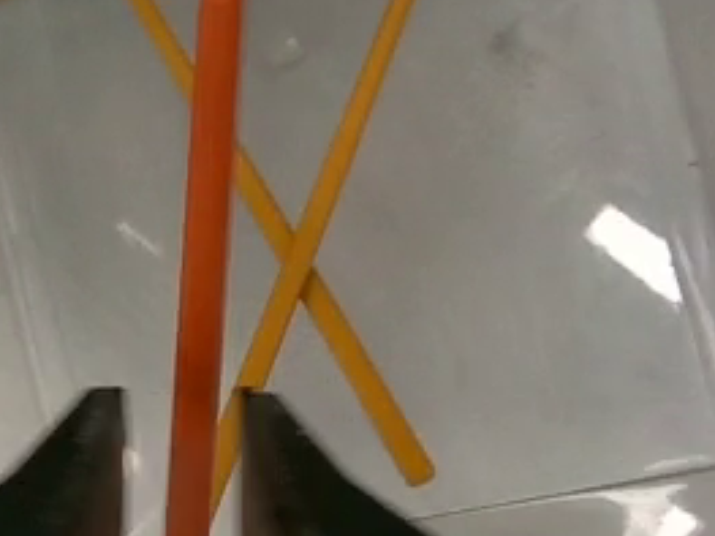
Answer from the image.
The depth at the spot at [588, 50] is 31.2 cm.
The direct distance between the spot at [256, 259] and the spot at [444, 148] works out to 6.4 cm.
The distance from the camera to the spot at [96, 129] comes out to 33.0 cm.
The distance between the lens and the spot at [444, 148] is 31.6 cm.
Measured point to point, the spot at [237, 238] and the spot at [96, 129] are 5.8 cm apart.
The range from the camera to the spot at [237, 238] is 32.4 cm.
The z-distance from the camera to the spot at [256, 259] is 32.3 cm.
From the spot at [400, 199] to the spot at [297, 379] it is 6.1 cm.
